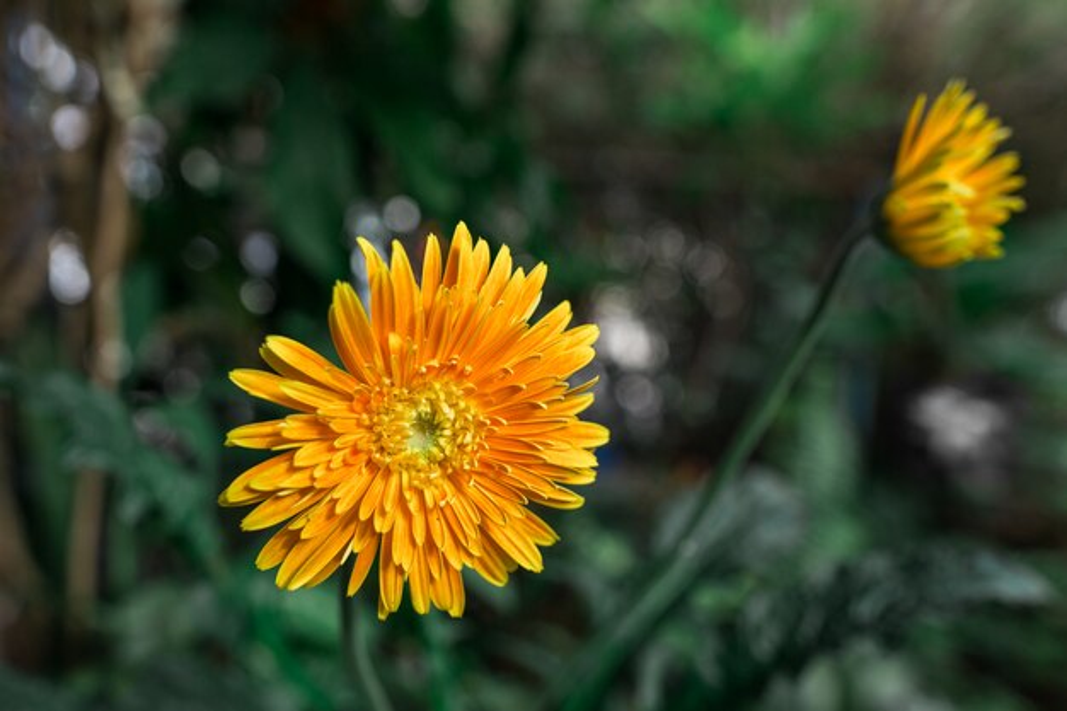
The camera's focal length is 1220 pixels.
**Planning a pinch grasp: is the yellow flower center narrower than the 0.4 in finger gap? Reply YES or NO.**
NO

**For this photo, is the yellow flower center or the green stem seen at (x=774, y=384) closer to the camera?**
the yellow flower center

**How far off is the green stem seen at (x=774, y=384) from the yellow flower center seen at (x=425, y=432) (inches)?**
5.8 in

